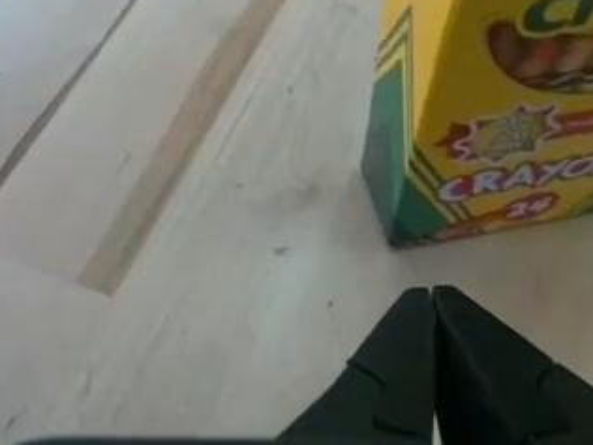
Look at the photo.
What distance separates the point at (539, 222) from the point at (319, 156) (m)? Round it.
0.06 m
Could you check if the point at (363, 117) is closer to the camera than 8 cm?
no
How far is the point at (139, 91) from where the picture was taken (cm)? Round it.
19 cm
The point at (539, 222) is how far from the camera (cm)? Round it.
16 cm
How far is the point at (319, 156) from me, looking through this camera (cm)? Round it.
17 cm
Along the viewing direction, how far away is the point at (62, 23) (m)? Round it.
0.20 m
